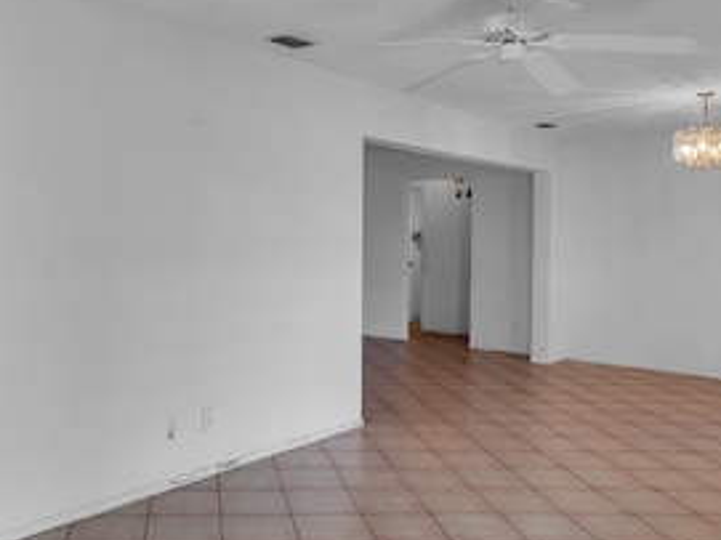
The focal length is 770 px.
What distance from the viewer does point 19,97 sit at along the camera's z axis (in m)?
3.14

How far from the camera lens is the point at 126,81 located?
3620 mm

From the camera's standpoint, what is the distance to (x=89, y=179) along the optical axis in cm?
346

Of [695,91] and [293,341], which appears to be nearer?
[293,341]

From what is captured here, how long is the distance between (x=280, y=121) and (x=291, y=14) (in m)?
1.00

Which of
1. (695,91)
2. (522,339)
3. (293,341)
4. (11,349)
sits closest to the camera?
(11,349)

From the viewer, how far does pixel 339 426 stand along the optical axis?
5322mm

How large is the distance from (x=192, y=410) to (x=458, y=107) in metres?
3.56

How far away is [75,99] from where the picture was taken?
11.1 feet

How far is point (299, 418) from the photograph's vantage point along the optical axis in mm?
4939

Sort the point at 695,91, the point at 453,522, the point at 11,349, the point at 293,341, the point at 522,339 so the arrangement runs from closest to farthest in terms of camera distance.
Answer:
the point at 11,349
the point at 453,522
the point at 293,341
the point at 695,91
the point at 522,339

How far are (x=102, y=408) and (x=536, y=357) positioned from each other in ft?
19.4

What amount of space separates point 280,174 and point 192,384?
4.56ft

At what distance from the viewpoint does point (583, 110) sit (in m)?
6.63

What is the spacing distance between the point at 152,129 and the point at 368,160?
6.28 metres

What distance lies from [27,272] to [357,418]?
2.91 meters

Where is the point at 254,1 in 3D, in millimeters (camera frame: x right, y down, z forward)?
(-507, -1249, 3475)

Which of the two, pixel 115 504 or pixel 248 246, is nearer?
pixel 115 504

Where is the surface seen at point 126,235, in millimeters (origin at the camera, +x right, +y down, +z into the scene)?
(-1168, -172, 3666)

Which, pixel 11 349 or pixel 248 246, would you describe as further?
pixel 248 246

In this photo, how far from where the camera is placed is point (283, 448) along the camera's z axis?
4796mm

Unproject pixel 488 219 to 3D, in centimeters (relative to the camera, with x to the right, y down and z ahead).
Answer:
(141, -61, 925)

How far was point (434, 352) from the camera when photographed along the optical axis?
9155 mm
